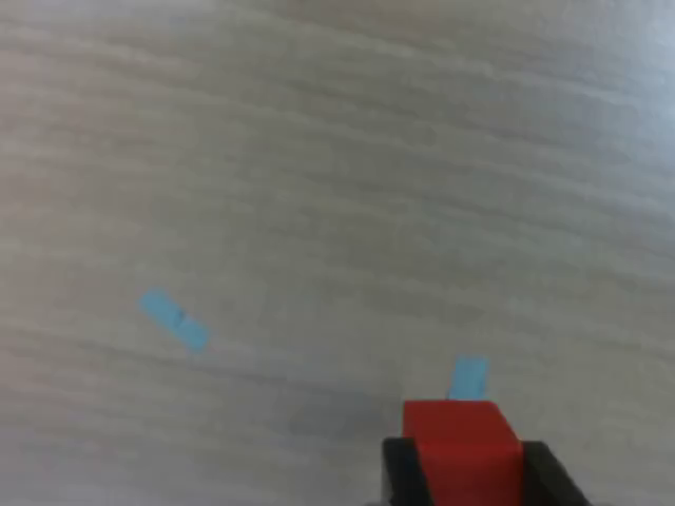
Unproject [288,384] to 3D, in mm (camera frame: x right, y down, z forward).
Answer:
(-15, 40, 201)

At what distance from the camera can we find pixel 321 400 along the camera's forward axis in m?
0.20

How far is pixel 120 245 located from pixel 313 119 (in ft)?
0.22

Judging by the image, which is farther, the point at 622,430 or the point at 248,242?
the point at 622,430

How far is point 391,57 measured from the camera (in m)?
0.18

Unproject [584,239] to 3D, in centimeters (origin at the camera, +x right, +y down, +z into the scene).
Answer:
(7.3, -0.5, 19.2)

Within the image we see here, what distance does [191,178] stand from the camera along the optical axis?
183 millimetres

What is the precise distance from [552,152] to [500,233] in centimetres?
2.7

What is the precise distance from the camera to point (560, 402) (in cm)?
20.6

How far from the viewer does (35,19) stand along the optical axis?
17.0 cm

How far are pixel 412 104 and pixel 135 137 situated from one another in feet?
0.25

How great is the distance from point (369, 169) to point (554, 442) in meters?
0.11

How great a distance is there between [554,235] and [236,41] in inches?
4.17

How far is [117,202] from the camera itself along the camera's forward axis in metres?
0.18

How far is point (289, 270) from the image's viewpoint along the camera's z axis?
0.627 ft

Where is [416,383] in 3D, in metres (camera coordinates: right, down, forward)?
(0.025, 0.040, 0.202)

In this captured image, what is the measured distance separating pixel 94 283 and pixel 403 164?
9.6 centimetres

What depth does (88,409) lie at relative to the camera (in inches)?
7.92

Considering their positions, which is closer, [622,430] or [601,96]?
[601,96]

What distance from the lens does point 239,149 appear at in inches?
7.13
